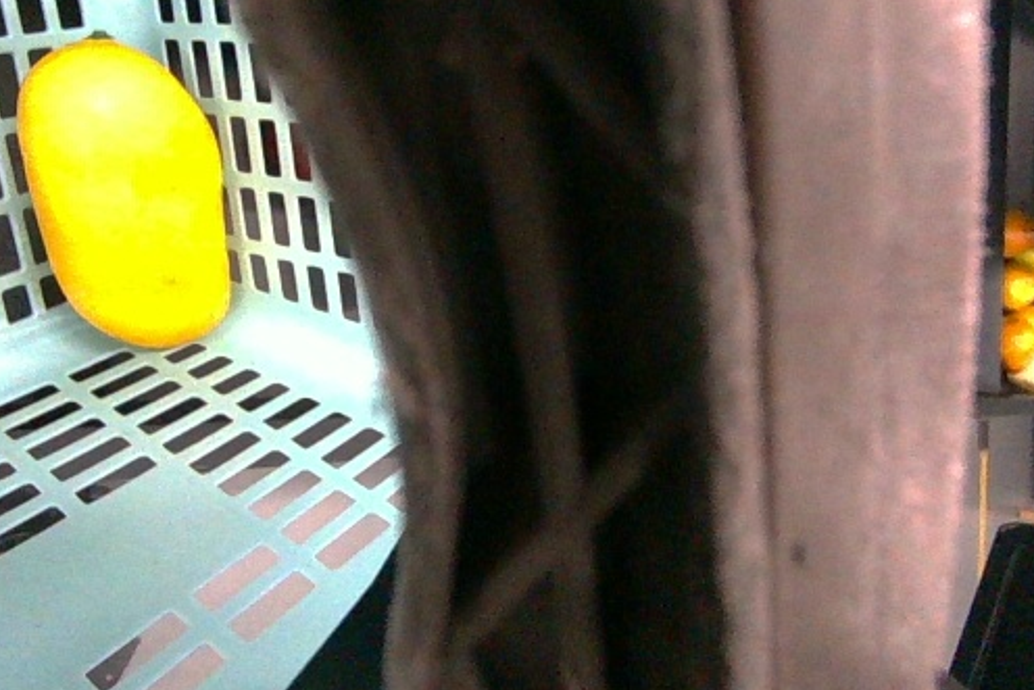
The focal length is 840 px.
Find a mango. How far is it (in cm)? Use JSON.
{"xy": [126, 188], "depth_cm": 26.9}
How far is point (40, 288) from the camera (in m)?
0.30
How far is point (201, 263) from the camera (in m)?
0.29
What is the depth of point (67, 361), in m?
0.29
